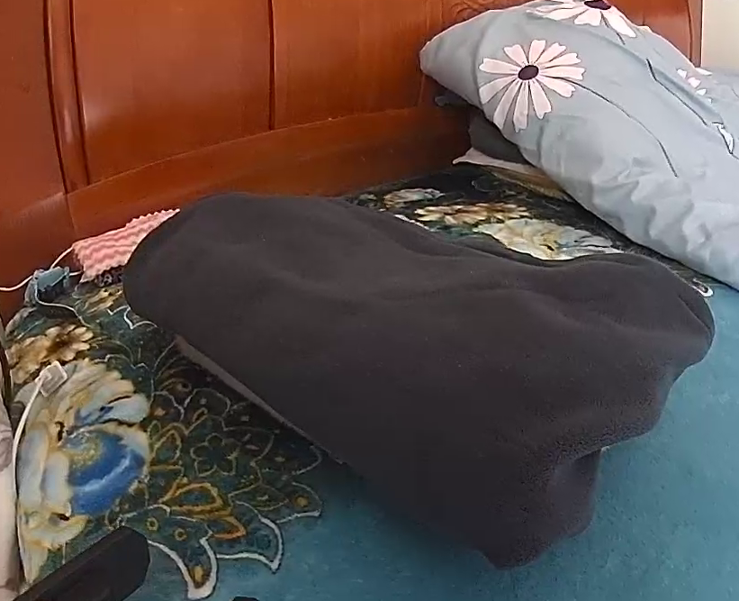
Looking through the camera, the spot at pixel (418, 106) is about 86.2 centimeters away.
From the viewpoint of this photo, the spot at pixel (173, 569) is 24.8 centimeters away.
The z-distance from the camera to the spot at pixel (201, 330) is 34.3 centimeters.
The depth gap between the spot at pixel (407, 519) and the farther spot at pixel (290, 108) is 47.7 centimeters.
